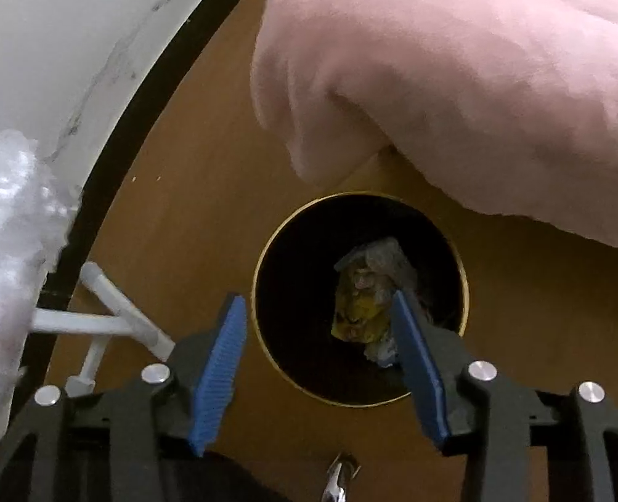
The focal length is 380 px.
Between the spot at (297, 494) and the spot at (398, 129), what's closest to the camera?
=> the spot at (398, 129)
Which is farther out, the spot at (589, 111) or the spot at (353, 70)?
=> the spot at (353, 70)
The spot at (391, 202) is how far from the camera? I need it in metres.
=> 0.421 metres
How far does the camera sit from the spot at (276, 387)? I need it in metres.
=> 0.678 metres
